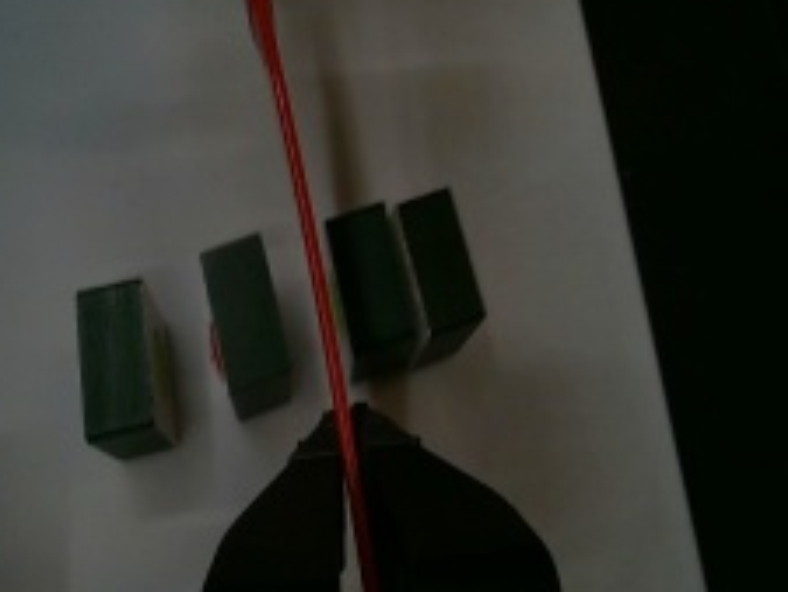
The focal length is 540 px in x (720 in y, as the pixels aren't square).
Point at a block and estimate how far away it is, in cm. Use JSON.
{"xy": [243, 296], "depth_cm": 16.5}
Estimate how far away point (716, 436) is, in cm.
19.3
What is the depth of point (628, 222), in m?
0.211
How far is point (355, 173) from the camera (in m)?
0.210
